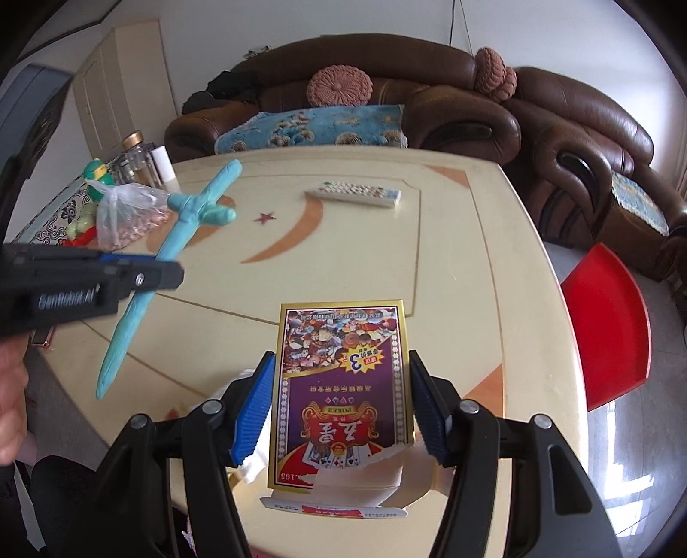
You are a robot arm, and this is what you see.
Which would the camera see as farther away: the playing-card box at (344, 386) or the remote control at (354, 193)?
Measured from the camera, the farther of the playing-card box at (344, 386) and the remote control at (354, 193) is the remote control.

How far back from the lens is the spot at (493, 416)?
The distance from the camera to the spot at (493, 416) comes out to 67 millimeters.

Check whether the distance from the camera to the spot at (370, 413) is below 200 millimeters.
yes

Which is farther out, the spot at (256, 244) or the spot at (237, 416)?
Comparing how far the spot at (256, 244) and the spot at (237, 416) are from the camera, the farther is the spot at (256, 244).

